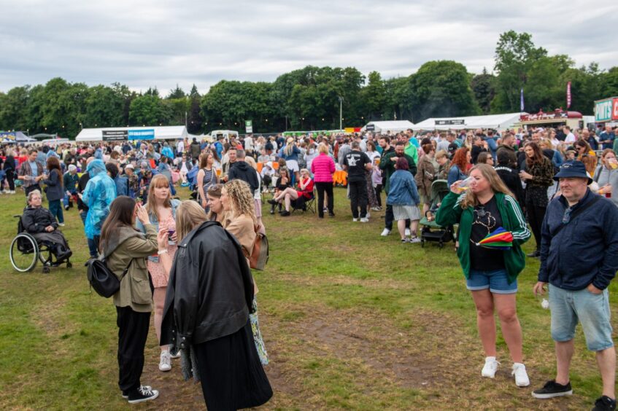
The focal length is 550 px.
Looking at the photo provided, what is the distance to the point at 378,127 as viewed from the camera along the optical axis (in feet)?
174

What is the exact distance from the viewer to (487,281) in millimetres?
4695

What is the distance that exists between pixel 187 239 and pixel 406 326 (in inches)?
142

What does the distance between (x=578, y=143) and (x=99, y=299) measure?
26.6ft

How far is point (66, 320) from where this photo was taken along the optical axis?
7094 millimetres

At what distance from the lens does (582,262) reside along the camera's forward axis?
408 centimetres

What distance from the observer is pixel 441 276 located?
8383mm

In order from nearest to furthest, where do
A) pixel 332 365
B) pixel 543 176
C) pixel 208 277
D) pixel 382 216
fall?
1. pixel 208 277
2. pixel 332 365
3. pixel 543 176
4. pixel 382 216

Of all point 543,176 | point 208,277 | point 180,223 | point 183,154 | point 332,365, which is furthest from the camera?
point 183,154

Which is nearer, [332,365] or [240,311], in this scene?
[240,311]

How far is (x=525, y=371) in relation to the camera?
4781mm

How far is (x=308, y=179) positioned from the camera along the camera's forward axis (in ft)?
48.5

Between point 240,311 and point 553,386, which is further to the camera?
point 553,386

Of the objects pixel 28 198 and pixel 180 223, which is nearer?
pixel 180 223

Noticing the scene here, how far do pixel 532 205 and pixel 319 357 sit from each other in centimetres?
540

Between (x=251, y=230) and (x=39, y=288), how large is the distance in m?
5.83

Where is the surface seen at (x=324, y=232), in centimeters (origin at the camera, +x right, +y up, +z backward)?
(35, -60, -1239)

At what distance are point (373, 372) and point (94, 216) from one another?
5621 mm

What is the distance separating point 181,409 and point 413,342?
8.29 ft

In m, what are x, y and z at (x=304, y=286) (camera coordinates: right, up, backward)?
(-0.07, -1.21, -8.20)

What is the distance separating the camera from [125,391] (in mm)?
4781

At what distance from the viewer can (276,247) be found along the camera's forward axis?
36.2 feet

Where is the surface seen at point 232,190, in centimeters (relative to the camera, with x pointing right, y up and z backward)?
(-64, 12, -454)
